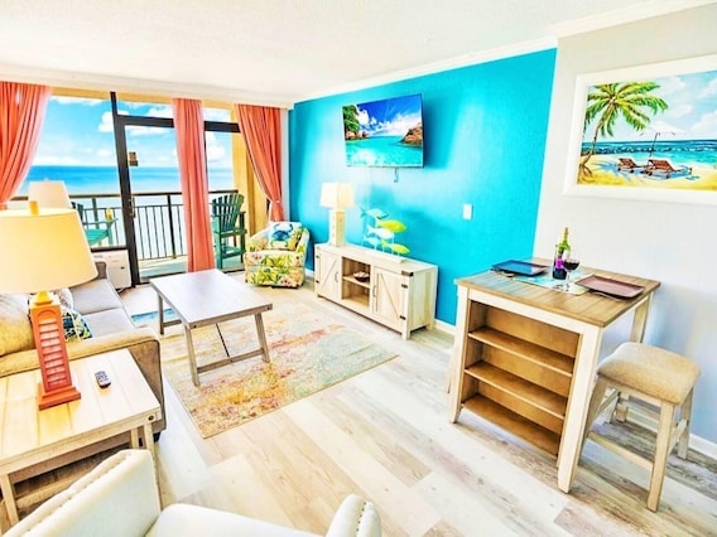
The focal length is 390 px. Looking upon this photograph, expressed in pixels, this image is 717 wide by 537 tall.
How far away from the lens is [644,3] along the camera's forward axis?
2034 millimetres

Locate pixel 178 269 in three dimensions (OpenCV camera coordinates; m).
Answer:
(-2.56, 0.01, 5.51)

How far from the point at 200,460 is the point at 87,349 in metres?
0.80

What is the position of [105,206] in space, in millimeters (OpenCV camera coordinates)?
(-3217, -794, 4901)

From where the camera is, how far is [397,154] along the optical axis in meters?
3.73

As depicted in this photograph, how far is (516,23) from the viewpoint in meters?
2.35

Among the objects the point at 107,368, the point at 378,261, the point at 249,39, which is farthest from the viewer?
the point at 378,261

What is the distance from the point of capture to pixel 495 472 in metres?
2.01

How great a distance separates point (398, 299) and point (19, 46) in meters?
3.55

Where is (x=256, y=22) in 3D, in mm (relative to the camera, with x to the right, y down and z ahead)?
(-622, -1506, 2368)

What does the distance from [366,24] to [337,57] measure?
32.2 inches

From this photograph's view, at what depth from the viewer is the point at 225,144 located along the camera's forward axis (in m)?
5.44

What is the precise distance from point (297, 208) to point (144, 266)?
2.36 metres

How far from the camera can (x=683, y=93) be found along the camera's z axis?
2.05m

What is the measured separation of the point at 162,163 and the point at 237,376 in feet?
11.2

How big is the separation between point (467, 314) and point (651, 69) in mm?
1652

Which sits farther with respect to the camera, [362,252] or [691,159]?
[362,252]

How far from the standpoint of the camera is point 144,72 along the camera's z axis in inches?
150

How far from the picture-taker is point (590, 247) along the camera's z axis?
2.50 m

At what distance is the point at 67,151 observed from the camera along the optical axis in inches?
196

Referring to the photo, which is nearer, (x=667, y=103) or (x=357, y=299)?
(x=667, y=103)

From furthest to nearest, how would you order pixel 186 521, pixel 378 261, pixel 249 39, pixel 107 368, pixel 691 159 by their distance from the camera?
pixel 378 261, pixel 249 39, pixel 691 159, pixel 107 368, pixel 186 521

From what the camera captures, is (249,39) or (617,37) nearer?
(617,37)
